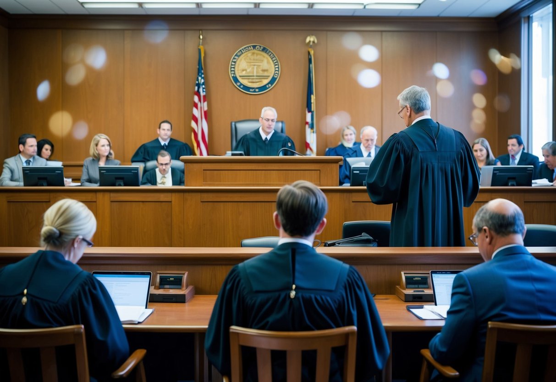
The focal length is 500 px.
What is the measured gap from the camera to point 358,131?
325 inches

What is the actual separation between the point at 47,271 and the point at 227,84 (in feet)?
22.2

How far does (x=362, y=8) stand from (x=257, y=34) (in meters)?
1.69

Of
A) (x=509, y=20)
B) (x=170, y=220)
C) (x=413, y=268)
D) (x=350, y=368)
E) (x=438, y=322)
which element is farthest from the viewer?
(x=509, y=20)

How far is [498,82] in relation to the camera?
822cm

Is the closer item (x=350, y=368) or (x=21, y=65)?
(x=350, y=368)

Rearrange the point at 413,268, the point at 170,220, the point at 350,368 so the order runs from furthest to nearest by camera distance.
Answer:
the point at 170,220
the point at 413,268
the point at 350,368

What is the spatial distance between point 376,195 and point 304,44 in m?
5.42

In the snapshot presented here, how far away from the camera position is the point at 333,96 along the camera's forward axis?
8.23m

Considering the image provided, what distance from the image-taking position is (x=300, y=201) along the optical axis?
5.37 feet

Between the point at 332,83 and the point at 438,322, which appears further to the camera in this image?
the point at 332,83

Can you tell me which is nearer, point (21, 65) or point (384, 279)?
point (384, 279)

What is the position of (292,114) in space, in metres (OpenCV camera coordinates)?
(0.24, -1.25, 8.24)

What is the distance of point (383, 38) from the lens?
8.20 meters

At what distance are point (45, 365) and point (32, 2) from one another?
726cm

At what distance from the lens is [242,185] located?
16.0ft

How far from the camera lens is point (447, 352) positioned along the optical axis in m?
1.68

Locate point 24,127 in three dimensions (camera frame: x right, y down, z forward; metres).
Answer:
(-4.09, -1.02, 8.15)

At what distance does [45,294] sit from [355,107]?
7.10 meters

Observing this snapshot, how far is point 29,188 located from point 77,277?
11.8 feet

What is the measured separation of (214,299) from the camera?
2.40m

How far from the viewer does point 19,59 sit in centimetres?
810

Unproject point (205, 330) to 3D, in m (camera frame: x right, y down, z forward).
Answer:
(-0.28, 0.54, 1.95)
